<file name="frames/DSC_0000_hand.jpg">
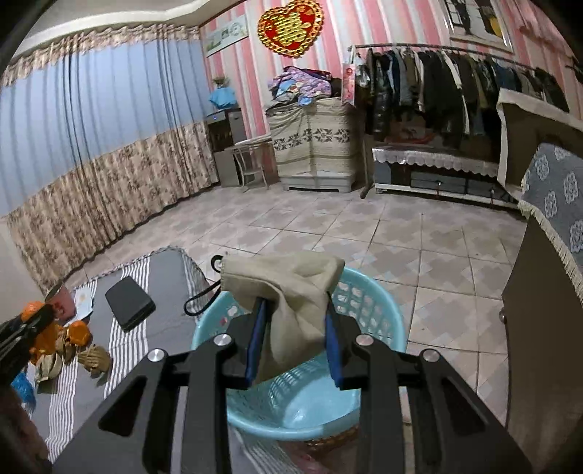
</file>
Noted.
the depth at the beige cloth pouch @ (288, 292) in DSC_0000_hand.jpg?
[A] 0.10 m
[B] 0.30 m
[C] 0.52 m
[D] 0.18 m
A
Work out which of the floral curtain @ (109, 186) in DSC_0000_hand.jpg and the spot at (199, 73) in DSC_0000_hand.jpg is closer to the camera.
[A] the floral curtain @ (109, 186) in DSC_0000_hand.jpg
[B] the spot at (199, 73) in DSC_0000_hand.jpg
A
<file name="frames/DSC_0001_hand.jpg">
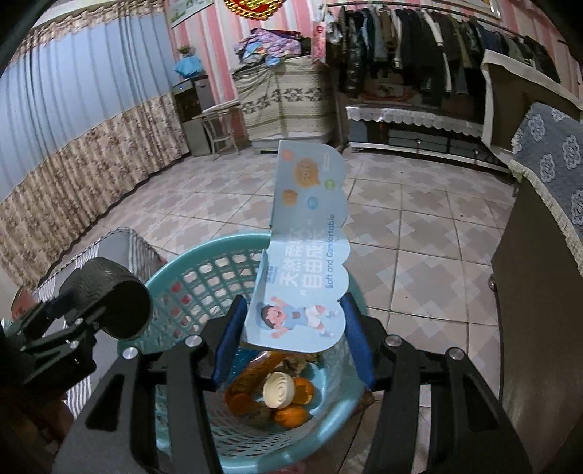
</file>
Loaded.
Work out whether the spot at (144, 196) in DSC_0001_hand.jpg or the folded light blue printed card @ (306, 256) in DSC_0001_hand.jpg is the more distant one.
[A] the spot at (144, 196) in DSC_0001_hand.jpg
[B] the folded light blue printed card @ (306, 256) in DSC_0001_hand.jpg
A
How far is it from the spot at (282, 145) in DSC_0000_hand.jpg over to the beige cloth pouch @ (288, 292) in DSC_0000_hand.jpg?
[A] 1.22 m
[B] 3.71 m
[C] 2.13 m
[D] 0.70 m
C
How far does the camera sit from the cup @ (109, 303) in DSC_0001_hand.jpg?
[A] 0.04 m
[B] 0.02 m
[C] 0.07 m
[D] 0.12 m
D
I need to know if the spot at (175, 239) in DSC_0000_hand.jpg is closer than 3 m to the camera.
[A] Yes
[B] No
A
